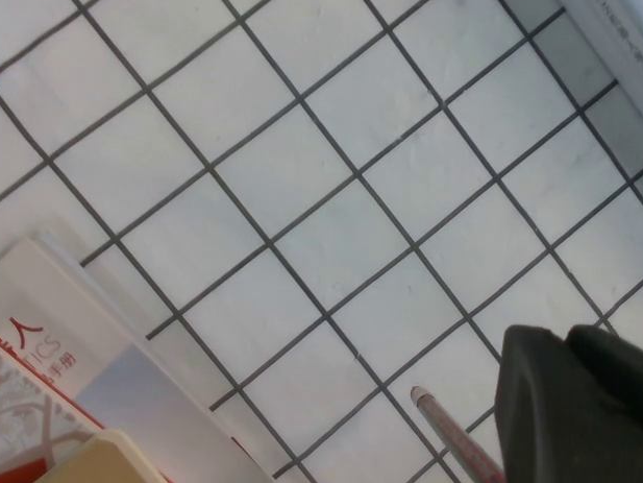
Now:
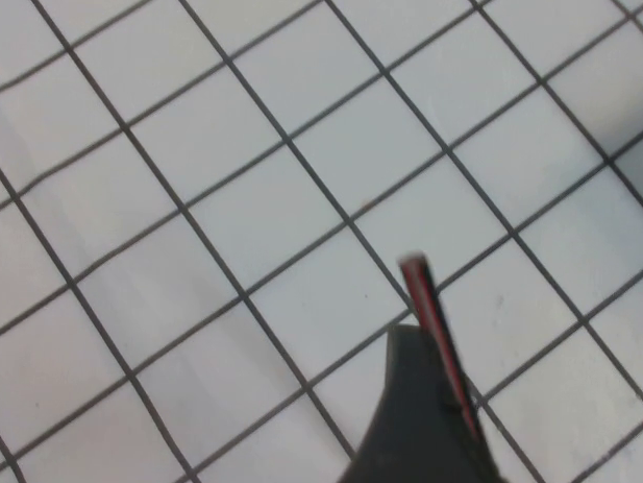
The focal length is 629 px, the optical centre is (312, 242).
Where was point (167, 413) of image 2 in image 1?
[23, 116]
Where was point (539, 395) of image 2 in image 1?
[348, 96]
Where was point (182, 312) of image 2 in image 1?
[27, 26]
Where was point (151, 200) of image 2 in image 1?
out of view
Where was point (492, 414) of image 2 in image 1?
[308, 113]
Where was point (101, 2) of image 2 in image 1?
out of view
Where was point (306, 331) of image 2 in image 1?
[145, 43]
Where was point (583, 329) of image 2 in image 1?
[387, 39]
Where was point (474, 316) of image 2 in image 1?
[295, 29]
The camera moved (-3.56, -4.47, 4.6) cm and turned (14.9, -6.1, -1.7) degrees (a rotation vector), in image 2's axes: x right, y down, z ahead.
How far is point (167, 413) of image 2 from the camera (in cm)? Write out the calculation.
Same point in image 1: (23, 116)
Lens distortion: small
Without the rotation = (23, 116) rotated by (-14.9, 6.1, 1.7) degrees = (107, 276)
Parallax in y = 276 - 413 = -137 px
Pixels from centre = 276 - 242 = 34 px
Depth = (focal length * move down - pixels from centre * move ahead) / parallax = (629 * (-4.47) - 34 * 4.6) / (-137) = (-2811.63 - 156.4) / (-137) = -2968.03 / (-137) = 21.7 cm
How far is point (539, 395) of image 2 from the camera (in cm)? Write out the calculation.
Same point in image 1: (348, 96)
Lens distortion: small
Without the rotation = (348, 96) rotated by (-14.9, 6.1, 1.7) degrees = (416, 264)
Parallax in y = 264 - 395 = -131 px
Pixels from centre = 264 - 242 = 22 px
Depth = (focal length * move down - pixels from centre * move ahead) / parallax = (629 * (-4.47) - 22 * 4.6) / (-131) = (-2811.63 - 101.2) / (-131) = -2912.83 / (-131) = 22.2 cm
